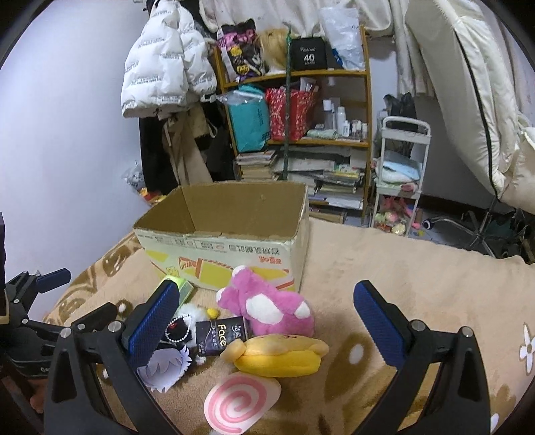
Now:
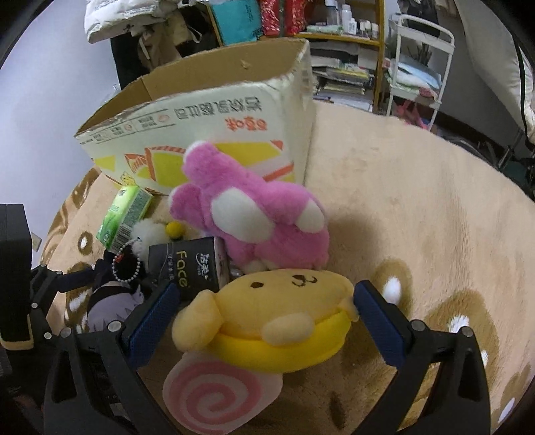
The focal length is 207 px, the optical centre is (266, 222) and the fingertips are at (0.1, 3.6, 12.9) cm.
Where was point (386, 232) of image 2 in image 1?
[353, 316]
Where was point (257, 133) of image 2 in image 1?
[275, 265]
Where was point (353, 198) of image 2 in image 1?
[332, 296]
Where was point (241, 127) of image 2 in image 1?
[267, 261]
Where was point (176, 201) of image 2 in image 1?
[223, 297]
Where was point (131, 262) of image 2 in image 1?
[182, 329]
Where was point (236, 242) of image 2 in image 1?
[259, 323]
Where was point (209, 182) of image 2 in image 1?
[247, 290]
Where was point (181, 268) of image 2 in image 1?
[222, 334]
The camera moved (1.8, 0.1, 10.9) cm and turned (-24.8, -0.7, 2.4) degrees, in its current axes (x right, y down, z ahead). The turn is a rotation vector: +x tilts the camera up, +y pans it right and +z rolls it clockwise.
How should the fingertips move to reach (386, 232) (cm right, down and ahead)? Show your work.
Match in image 1: (353, 316)
Lens distortion: noticeable, but triangulation still works here
With the camera's turn undone = (353, 316) rotated by (24.8, 0.7, -2.4) degrees = (350, 217)
Shift in x = 350 - 386 = -36 px
Pixels from centre = 350 - 266 = 84 px
Depth = (focal length * move right - pixels from centre * move ahead) / shift = (207 * 1.8 - 84 * 10.9) / (-36) = (372.6 - 915.6) / (-36) = -543 / (-36) = 15.1 cm
Right of the camera ~ 9.9 cm
Down from the camera ~ 0.8 cm
From the fingertips = (right, down, depth) - fingertips = (9.9, 0.8, 15.1) - (0.1, 3.6, 12.9) = (9.8, -2.8, 2.2) cm
Would closing now pinch that exact spot? no
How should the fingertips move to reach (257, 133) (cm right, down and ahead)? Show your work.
Match in image 1: (275, 265)
Lens distortion: too large to triangulate
Estimated depth ~ 11.6 cm
Right of the camera ~ -0.5 cm
Down from the camera ~ -5.3 cm
From the fingertips = (right, down, depth) - fingertips = (-0.5, -5.3, 11.6) - (0.1, 3.6, 12.9) = (-0.6, -8.9, -1.3) cm
Would closing now pinch that exact spot? no
